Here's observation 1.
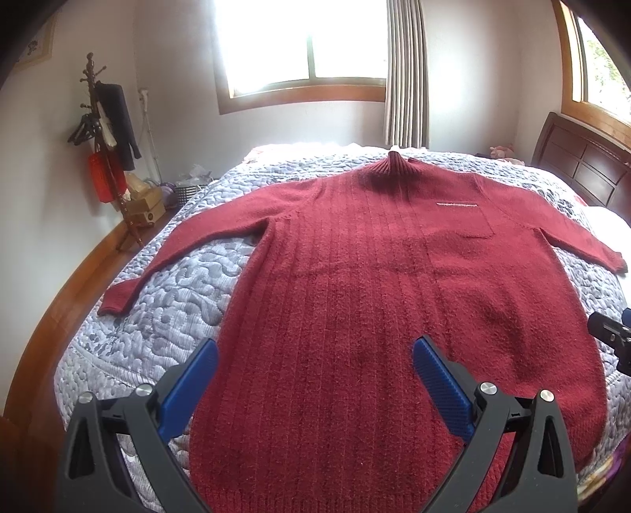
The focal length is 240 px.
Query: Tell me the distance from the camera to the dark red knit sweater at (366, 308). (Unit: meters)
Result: ~0.226 m
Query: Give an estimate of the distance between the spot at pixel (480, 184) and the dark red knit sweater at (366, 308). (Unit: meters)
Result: ~0.408 m
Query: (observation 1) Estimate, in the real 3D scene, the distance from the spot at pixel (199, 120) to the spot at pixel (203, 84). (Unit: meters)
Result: ~0.388 m
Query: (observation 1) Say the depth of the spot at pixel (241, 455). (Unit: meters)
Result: ~0.135 m
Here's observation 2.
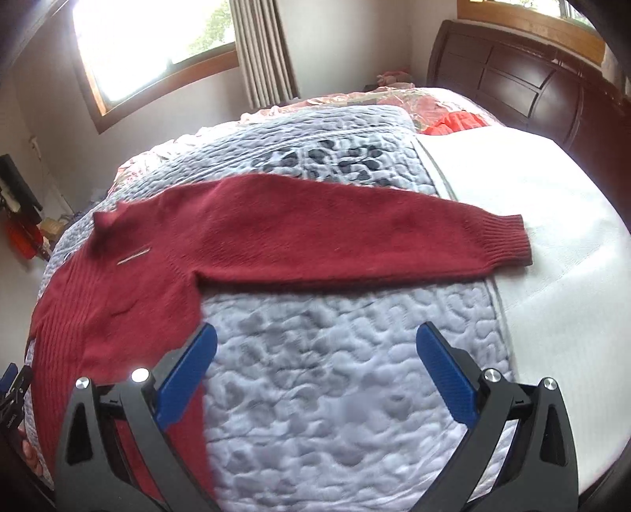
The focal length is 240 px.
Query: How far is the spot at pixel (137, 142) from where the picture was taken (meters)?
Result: ~1.591 m
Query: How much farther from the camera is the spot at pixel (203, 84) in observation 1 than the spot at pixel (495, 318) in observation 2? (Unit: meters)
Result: 1.394 m
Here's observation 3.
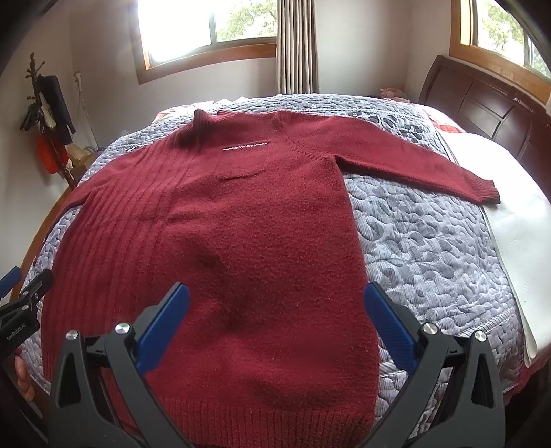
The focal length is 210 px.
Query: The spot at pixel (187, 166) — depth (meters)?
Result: ~0.390 m
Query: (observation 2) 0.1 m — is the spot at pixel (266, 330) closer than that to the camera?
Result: No
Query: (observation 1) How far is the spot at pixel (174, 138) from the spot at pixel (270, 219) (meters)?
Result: ~2.443 m
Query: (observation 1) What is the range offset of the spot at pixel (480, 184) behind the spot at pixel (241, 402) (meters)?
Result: ~0.230 m
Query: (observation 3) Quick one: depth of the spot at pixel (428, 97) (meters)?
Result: ~1.209 m
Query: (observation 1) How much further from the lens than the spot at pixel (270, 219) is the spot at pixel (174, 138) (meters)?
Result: ~1.584 m
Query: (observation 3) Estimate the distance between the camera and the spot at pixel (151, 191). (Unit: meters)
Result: ~0.346 m
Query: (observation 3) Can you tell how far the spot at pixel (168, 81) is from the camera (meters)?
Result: ~1.638 m
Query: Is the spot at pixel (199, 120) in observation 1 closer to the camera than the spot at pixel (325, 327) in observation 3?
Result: No
